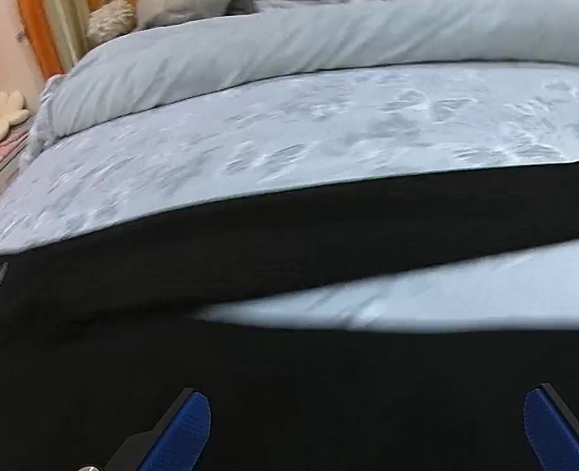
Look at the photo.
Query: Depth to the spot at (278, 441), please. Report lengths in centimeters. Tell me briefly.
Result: In camera coordinates, the spot at (278, 441) has a depth of 23.2 cm.
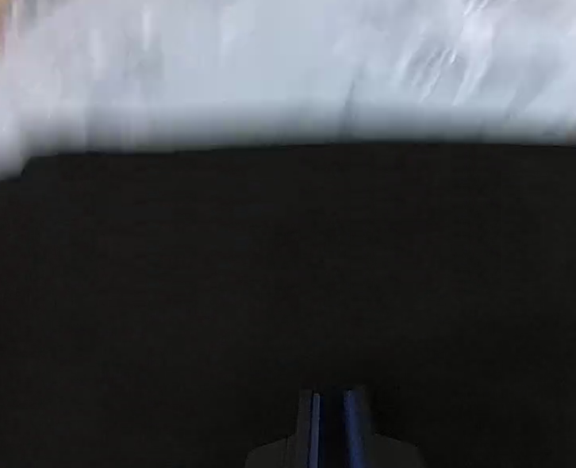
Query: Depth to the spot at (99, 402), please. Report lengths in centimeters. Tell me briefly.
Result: In camera coordinates, the spot at (99, 402) has a depth of 17.5 cm.
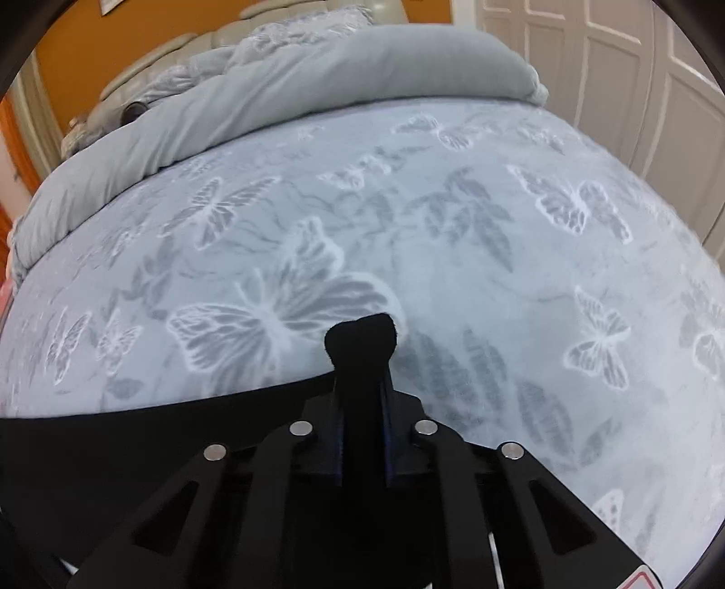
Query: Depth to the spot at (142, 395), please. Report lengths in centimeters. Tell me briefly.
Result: In camera coordinates, the spot at (142, 395) has a depth of 14.8 cm.
